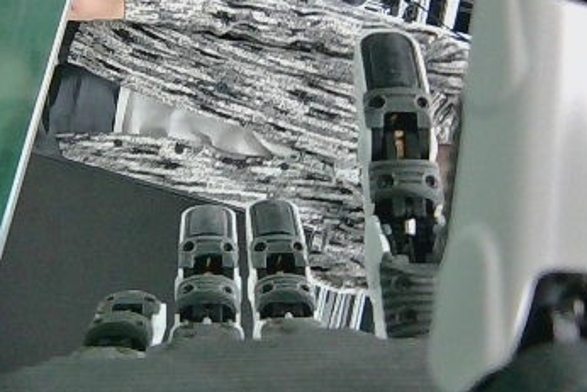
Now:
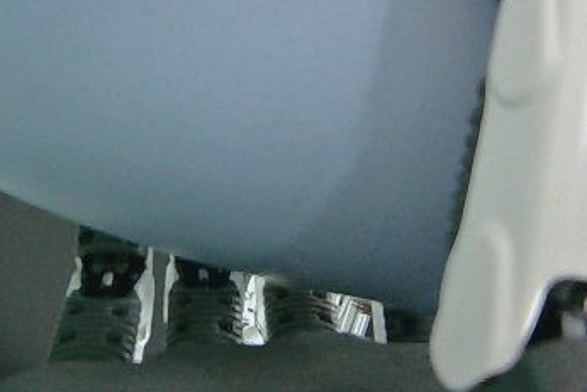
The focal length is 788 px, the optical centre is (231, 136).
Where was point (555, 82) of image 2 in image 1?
moved
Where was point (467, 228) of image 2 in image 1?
on the gripper
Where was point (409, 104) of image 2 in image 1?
out of view
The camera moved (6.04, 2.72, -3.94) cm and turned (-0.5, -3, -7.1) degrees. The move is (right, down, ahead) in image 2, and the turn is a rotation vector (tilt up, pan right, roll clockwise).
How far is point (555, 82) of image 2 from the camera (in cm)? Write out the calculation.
In image 1: it moved, so can't triangulate
Depth ≈ 7.4 cm
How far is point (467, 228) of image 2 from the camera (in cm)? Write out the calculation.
In image 1: it moves with the camera, so can't triangulate
Depth ≈ 7.7 cm
